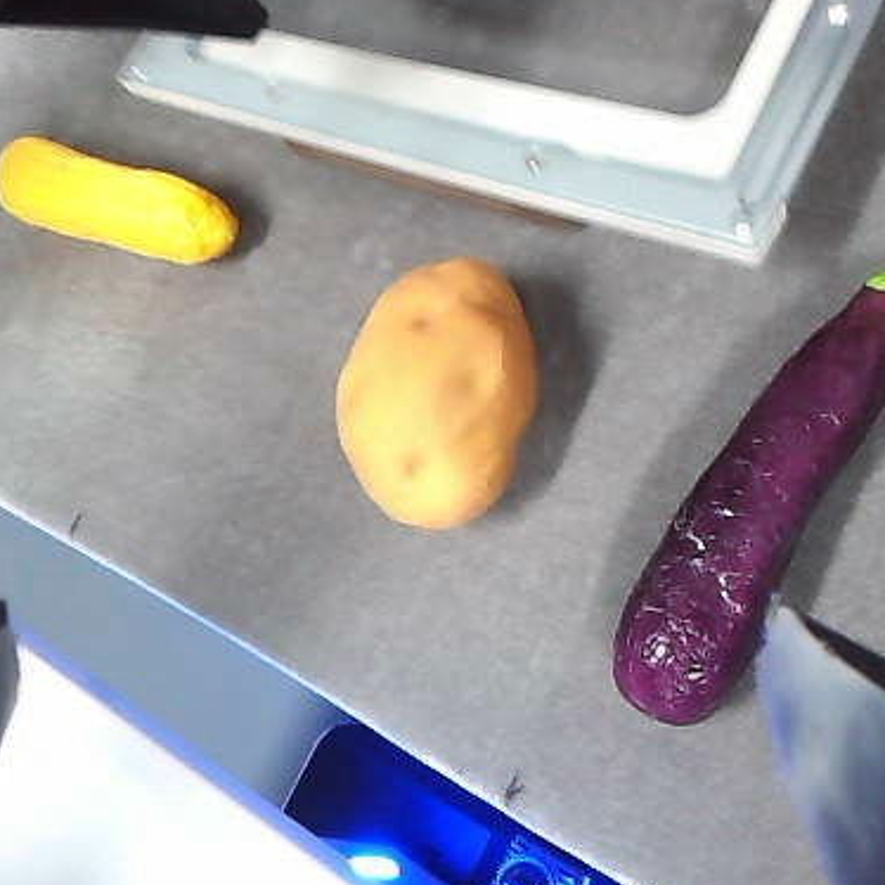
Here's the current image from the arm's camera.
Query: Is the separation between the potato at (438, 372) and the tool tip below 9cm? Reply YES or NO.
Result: NO
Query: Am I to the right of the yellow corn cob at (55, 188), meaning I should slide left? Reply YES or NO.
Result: YES
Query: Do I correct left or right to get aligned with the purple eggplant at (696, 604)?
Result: right
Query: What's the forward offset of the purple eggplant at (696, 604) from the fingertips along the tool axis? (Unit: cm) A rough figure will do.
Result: 15cm
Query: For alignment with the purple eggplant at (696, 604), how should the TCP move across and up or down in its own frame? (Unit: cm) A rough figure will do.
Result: 9cm to the right; 9cm down
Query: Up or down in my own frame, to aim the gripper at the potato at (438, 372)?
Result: down
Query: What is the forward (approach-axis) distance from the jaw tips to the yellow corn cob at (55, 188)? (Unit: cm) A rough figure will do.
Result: 36cm
